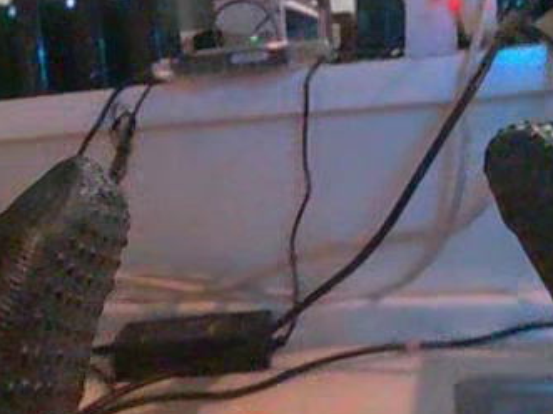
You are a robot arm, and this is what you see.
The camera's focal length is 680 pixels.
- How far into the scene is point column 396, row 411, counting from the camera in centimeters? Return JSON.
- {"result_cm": 48.0}
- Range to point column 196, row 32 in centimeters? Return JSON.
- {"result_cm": 69.6}
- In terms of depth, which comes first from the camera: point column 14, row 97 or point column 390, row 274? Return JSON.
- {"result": "point column 390, row 274"}
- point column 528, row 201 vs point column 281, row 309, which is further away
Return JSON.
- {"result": "point column 281, row 309"}
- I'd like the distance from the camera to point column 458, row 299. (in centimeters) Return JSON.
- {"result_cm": 56.0}
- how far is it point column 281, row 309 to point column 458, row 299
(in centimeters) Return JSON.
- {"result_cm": 14.7}
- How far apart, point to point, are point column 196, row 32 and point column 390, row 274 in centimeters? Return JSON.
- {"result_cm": 32.4}
